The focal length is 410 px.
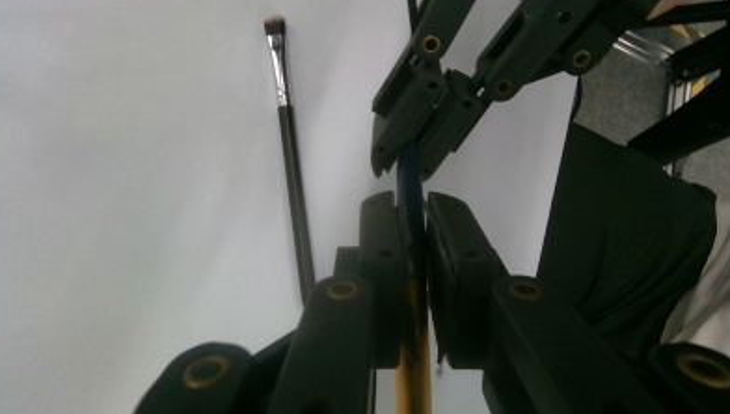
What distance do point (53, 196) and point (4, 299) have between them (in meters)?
0.044

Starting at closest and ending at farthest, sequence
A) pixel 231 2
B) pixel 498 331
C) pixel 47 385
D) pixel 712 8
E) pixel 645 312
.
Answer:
pixel 498 331 → pixel 47 385 → pixel 231 2 → pixel 645 312 → pixel 712 8

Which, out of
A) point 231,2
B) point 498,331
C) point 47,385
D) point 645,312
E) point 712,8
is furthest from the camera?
point 712,8

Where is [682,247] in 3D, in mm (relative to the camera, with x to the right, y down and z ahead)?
(291, 37, 362)

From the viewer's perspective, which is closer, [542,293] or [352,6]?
[542,293]

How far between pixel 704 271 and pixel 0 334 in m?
0.493

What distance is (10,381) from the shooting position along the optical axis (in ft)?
0.532

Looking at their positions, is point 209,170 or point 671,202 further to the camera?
point 671,202

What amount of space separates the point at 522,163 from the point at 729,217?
0.276 m

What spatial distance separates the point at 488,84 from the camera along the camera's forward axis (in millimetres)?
124

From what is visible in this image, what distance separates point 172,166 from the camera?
0.626 feet

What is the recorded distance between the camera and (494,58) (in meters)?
0.126

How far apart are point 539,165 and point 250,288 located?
181mm

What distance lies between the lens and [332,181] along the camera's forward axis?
8.27 inches

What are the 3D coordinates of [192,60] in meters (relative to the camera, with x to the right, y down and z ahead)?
(-0.086, -0.073, 0.202)

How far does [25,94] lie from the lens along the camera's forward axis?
180mm

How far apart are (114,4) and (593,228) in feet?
1.263

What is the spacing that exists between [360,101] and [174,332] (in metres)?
0.146

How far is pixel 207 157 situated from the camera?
19.6cm

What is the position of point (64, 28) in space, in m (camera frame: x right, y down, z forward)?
(-0.140, -0.083, 0.189)

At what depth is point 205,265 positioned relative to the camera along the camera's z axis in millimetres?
187

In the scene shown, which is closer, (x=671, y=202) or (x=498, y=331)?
(x=498, y=331)

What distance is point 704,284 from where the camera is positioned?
0.352 meters
